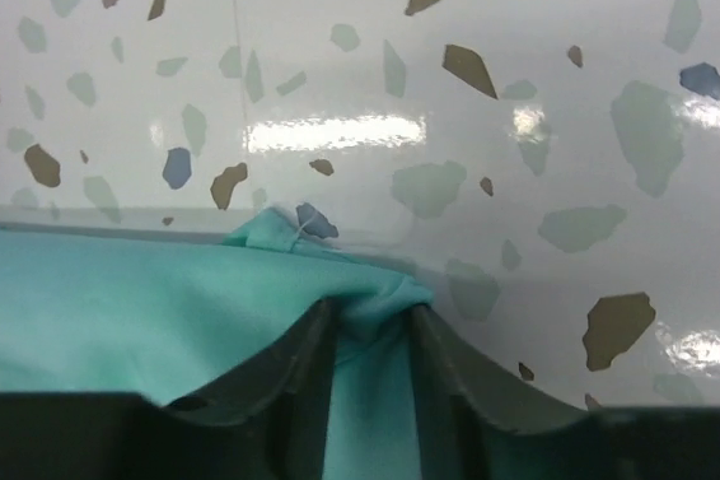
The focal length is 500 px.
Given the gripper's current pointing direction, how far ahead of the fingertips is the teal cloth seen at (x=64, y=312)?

17 mm

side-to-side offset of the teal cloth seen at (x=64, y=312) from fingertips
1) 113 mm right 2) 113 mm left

2

